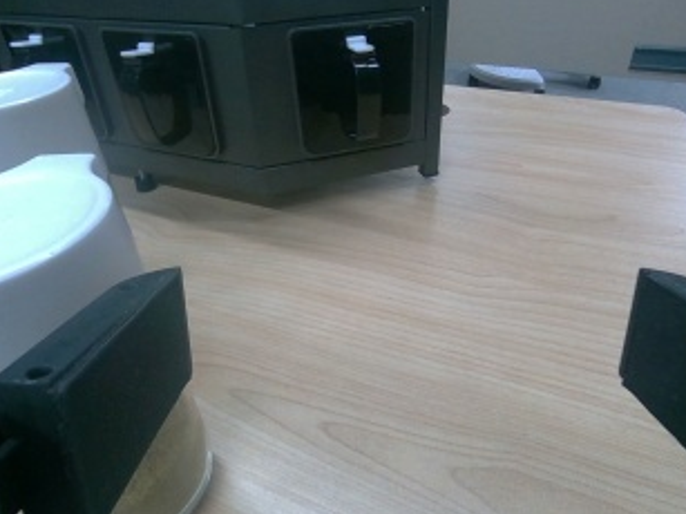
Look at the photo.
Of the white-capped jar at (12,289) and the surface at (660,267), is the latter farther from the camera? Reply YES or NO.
YES
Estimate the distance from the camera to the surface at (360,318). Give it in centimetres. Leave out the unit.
29.1
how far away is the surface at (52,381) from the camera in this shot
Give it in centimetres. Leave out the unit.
5.9
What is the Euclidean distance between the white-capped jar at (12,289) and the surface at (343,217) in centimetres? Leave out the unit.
28.2
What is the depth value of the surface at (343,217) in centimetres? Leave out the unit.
38.1
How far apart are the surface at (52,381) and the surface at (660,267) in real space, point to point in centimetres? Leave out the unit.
35.1
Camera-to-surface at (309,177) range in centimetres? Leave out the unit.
37.4
